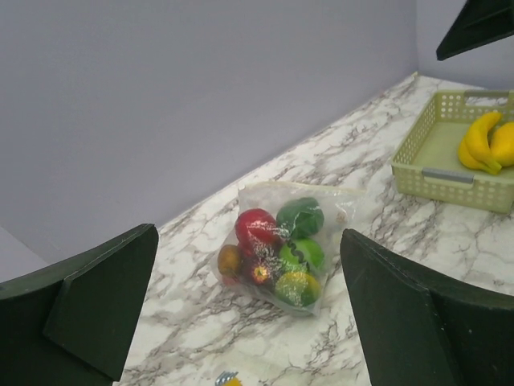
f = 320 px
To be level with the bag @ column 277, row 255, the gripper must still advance 17.7 cm.
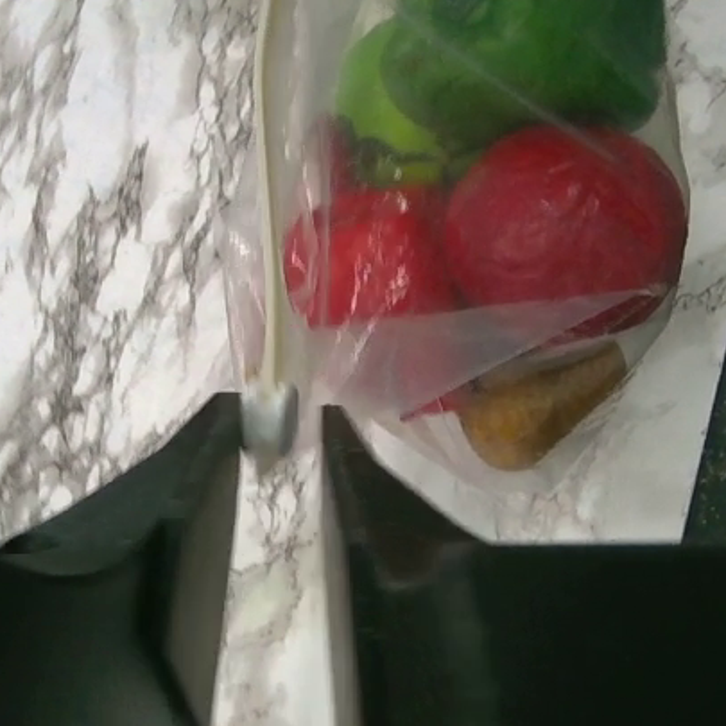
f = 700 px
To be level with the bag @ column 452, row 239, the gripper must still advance 7.7 cm.
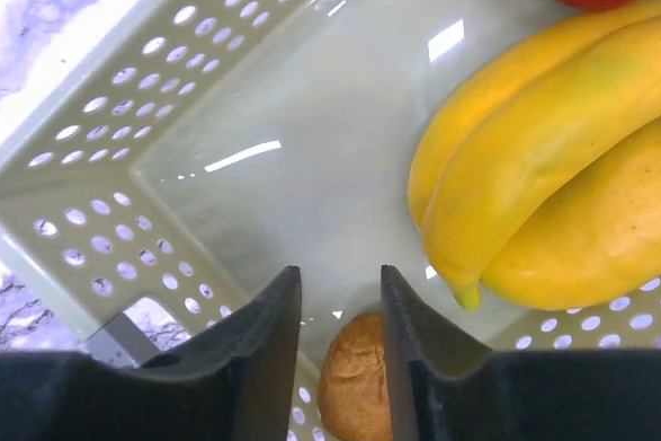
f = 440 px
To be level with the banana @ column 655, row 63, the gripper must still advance 4.7 cm.
